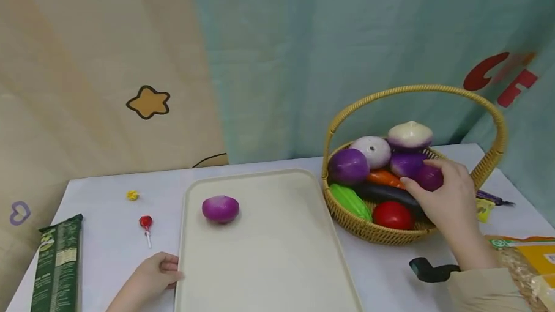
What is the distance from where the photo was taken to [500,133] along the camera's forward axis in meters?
0.442

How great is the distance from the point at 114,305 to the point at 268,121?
462mm

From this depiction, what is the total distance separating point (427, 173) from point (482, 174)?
7.7cm

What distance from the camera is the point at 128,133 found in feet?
1.953

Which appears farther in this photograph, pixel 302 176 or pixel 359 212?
pixel 302 176

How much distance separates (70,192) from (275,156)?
1.693 ft

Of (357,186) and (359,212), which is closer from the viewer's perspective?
(359,212)

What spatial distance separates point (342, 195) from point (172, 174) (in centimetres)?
41.2

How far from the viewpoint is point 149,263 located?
0.439 metres

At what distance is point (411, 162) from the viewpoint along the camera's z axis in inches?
23.11

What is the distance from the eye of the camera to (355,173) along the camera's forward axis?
1.795 feet

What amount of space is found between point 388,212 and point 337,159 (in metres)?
0.140

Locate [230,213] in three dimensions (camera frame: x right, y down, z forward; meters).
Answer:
(-0.094, 0.127, 0.552)

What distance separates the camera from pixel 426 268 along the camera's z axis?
1.444ft

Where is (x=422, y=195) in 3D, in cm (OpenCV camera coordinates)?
(21.4, 6.6, 45.1)

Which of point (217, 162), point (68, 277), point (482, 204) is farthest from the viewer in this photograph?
point (217, 162)

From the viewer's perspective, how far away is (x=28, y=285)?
1.502 ft

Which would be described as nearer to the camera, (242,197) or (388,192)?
(388,192)

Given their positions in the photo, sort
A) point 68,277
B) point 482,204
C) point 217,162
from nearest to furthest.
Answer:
1. point 68,277
2. point 482,204
3. point 217,162

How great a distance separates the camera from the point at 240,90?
0.563 metres

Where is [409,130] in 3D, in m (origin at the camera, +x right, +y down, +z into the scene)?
(0.247, -0.052, 0.580)

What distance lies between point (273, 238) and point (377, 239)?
0.184 metres

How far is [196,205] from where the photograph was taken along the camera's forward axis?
0.608 m
